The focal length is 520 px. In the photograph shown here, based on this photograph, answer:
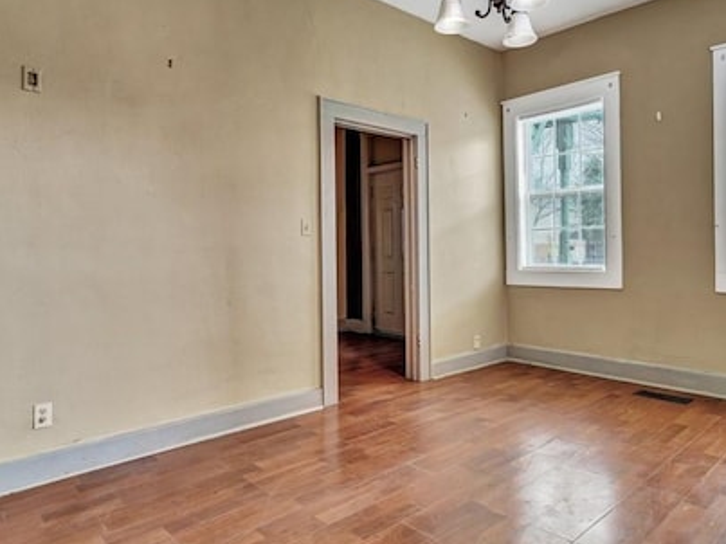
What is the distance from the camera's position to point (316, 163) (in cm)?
374

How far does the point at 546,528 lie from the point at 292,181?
2.60 m

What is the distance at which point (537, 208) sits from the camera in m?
4.82

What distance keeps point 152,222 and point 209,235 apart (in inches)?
13.2

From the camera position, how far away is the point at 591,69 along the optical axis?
4252mm

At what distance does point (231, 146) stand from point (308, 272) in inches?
38.7

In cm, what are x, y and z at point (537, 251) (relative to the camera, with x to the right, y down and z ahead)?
(170, -20, 485)

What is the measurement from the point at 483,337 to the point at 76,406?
3297 mm

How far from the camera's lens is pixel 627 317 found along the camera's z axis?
13.5 feet

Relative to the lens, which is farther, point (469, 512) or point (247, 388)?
point (247, 388)

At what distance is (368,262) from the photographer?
732 centimetres

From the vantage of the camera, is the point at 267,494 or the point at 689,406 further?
the point at 689,406

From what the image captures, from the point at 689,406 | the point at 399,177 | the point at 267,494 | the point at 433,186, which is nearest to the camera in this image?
the point at 267,494

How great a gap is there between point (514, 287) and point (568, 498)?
294 cm

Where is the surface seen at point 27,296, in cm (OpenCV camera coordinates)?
(-159, 11, 277)

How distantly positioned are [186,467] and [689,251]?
3.70m

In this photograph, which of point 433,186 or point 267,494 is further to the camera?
point 433,186

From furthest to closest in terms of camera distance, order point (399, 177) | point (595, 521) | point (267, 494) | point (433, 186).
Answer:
point (399, 177), point (433, 186), point (267, 494), point (595, 521)

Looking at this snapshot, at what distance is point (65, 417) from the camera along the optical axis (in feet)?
9.41

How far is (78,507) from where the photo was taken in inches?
100

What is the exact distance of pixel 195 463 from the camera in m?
2.95

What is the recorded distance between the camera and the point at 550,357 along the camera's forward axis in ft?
15.4

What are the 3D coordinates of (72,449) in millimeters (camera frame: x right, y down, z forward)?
(-1428, 882, 2877)
